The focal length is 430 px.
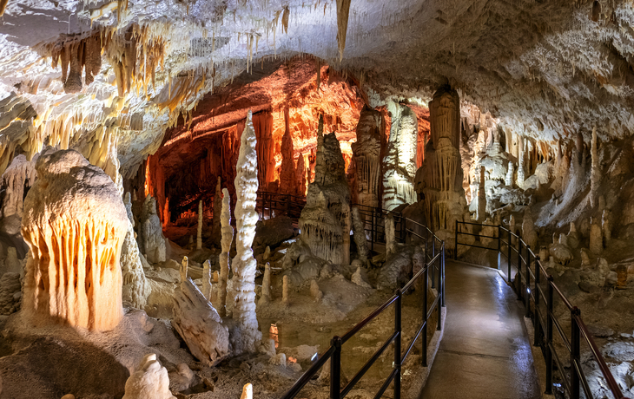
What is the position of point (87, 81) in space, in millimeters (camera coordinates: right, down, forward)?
(-3840, -1967, 7160)

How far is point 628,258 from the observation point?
27.7ft

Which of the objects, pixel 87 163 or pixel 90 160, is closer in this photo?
pixel 87 163

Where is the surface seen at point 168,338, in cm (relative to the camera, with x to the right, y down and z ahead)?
(-190, 178, 547)

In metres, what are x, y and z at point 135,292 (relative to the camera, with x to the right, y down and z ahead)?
(-3.69, 1.90, 8.72)

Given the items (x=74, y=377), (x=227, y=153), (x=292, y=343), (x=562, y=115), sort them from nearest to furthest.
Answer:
(x=74, y=377) → (x=292, y=343) → (x=562, y=115) → (x=227, y=153)

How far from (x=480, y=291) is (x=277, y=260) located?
7593 millimetres

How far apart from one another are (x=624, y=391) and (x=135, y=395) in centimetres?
553

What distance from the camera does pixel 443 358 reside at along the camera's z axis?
438 cm

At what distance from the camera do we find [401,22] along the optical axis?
9258 mm

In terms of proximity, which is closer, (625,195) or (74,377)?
(74,377)

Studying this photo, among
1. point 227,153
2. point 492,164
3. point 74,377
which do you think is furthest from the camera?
point 227,153

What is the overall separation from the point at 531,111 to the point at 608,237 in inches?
190

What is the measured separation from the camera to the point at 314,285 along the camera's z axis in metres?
9.31

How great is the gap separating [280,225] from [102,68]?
966cm

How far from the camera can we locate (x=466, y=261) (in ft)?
36.6

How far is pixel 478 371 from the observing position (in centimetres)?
409

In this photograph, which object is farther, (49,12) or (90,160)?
(90,160)

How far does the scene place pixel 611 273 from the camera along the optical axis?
7805 mm

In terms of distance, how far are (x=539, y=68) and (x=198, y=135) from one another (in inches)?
601

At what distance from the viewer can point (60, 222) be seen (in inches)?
171

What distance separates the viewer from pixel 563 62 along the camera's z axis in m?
9.62

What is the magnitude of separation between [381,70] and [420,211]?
4693 millimetres
